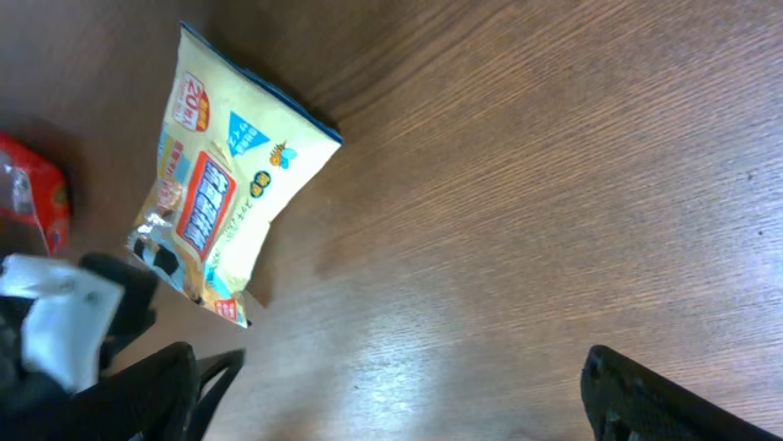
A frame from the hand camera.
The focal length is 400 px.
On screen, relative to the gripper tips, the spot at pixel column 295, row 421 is lower.
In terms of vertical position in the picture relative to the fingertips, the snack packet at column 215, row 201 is further up.
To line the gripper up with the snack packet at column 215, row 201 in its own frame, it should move 13.1 cm to the left and 4.1 cm down.
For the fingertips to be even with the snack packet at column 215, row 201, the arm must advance 20.5 cm.
